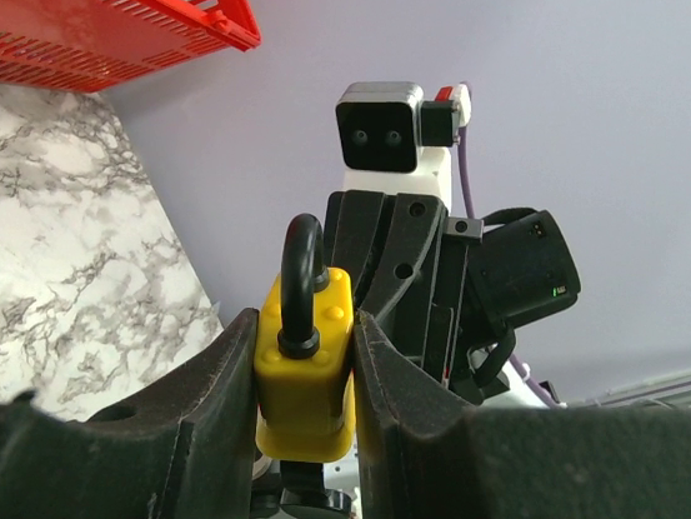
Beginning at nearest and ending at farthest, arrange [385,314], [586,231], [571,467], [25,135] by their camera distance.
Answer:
[571,467] → [385,314] → [25,135] → [586,231]

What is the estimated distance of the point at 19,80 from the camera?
0.50 meters

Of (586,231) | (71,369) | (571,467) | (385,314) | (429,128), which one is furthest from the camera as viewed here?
(586,231)

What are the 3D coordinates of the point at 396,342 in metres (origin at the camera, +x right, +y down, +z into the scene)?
(0.024, 0.039, 0.230)

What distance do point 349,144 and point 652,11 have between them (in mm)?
567

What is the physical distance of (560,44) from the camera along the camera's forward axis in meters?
0.63

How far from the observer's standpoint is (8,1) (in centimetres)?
33.5

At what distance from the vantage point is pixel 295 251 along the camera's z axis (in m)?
0.11

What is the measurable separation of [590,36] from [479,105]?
0.15 metres

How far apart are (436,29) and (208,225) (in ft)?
1.44

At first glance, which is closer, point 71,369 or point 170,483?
point 170,483

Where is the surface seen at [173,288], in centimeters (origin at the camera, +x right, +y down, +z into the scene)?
(-24.4, 4.1, 68.4)

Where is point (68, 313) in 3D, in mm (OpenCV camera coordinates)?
(-283, 55, 487)

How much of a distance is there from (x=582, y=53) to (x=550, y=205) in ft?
0.66

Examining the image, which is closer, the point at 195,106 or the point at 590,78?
the point at 590,78

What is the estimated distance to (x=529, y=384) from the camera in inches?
17.50

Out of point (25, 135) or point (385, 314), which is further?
point (25, 135)

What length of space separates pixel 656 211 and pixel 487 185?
0.23m

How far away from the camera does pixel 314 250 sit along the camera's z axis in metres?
0.12

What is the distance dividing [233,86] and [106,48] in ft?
0.77

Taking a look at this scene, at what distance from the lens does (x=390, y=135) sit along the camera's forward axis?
0.825 feet

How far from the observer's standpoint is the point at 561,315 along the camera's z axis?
0.76 m

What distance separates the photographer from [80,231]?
21.28 inches
